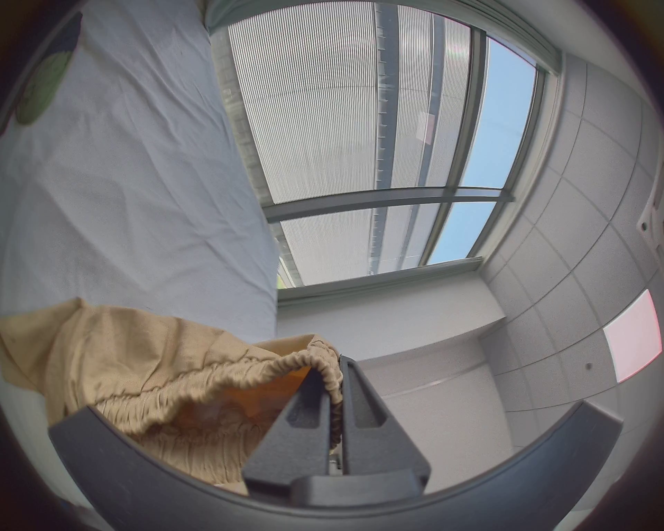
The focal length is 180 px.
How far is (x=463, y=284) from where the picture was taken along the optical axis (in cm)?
205.7

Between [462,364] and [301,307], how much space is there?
93.80 inches

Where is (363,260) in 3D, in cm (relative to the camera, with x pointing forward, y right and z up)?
(187.7, 34.5, 6.0)

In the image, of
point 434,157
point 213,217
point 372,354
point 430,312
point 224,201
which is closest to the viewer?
point 213,217

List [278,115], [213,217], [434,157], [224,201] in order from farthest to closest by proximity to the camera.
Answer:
[434,157], [278,115], [224,201], [213,217]

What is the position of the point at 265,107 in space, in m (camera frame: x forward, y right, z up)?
(0.797, -0.385, 0.927)

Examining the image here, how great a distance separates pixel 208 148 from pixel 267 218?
0.753 metres

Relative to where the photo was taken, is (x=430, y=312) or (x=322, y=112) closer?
(x=322, y=112)

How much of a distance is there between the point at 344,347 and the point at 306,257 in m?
0.998

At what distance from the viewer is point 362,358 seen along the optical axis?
5.464ft

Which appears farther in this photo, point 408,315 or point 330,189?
point 408,315

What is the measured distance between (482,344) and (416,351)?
1379 mm

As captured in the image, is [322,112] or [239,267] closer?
[239,267]

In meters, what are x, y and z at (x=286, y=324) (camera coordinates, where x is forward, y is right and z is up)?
(1.919, -0.505, -0.656)

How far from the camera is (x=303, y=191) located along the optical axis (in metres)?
1.316

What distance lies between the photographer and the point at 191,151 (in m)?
0.466

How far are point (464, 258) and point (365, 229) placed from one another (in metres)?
1.744

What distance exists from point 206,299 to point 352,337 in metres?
1.572

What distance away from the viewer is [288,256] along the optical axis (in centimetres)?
167.4

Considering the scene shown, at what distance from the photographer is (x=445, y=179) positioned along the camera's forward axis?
1.359 meters

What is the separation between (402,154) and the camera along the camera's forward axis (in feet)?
3.812

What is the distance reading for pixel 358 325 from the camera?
6.140 ft

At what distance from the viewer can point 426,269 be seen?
6.631 feet
